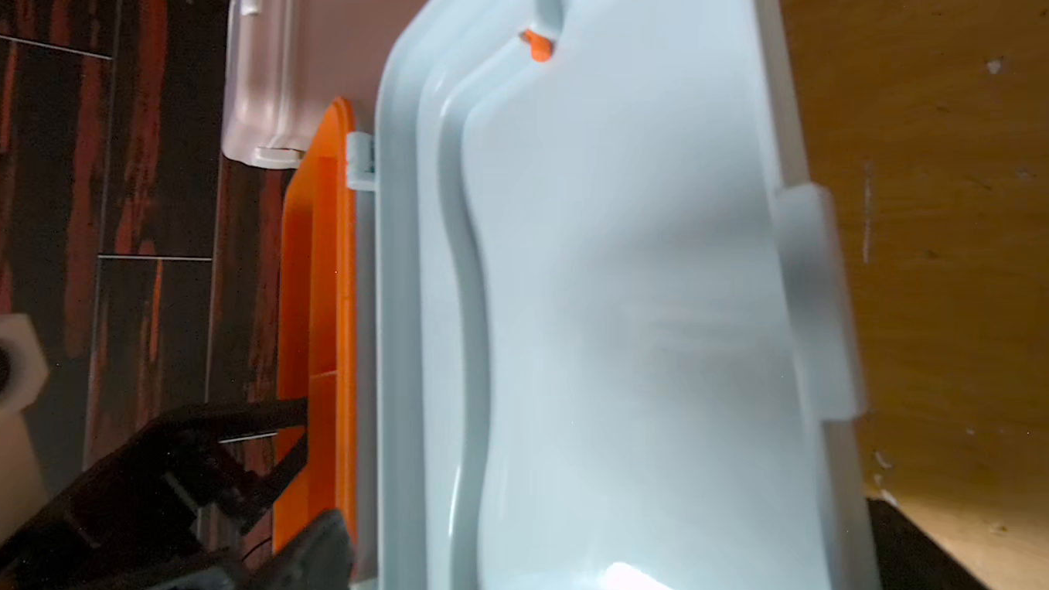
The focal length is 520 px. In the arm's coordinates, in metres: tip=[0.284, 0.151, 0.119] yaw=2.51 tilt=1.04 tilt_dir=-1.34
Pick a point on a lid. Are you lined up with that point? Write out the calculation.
Lid: pixel (625, 533)
Where the gripper would land if lowered vertically: (873, 444)
Offset right in the picture ≈ -0.030 m
Offset up in the picture ≈ -0.016 m
Picture right, in the arm's axes = (cos(yaw), sin(yaw)) = (cos(2.51), sin(2.51)) = (-0.807, 0.590)
Picture up, in the arm's axes = (-sin(yaw), cos(yaw)) = (-0.590, -0.807)
Move = offset right · picture right + offset up · picture up = -0.030 · (-0.807, 0.590) + (-0.016) · (-0.590, -0.807) = (0.034, -0.005) m
New position = tip + move = (0.284, 0.151) + (0.034, -0.005) = (0.318, 0.146) m
Length of the move = √(0.034² + (-0.005)²) = 0.034 m
Lined up (within 0.02 m)? 0.034 ≥ 0.02, so no
